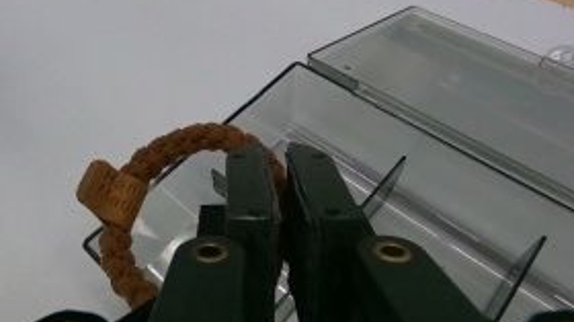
Camera distance of the small tan tag? Give it in centimeters. Just the number.
9.7

Ignore everything else; how wide is the small tan tag? Give it in centimeters. Just the number.
1.4

